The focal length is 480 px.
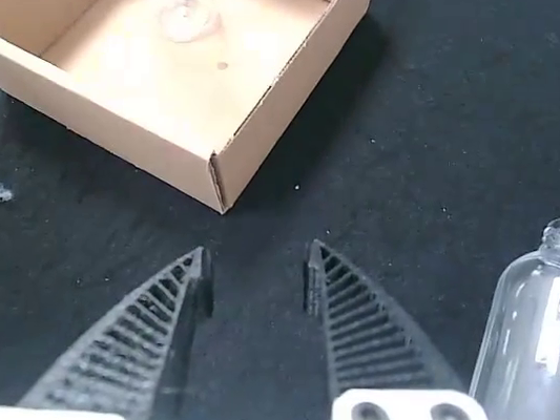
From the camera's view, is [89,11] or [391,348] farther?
[89,11]

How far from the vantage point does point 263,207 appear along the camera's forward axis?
23.3 cm

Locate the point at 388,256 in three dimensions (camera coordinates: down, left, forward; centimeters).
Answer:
(2.1, -4.9, 22.0)

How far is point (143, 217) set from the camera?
0.232m

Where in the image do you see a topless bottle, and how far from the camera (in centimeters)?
(537,341), 17.4 centimeters

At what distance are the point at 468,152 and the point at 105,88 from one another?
0.194 m

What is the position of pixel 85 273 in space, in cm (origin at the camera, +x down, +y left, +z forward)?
(3.0, 9.1, 22.0)

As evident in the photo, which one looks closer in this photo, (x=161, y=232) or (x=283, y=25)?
(x=161, y=232)

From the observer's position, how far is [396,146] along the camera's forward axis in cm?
24.5

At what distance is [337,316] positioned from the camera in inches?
4.14

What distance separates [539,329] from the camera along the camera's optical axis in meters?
0.176

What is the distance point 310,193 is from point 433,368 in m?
0.149

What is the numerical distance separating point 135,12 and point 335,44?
0.124m

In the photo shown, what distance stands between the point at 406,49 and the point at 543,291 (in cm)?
15.3

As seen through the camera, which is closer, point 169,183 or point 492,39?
point 169,183

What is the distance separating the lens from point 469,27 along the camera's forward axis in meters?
0.277

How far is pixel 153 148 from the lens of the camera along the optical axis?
0.204 metres

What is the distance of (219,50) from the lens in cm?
27.0
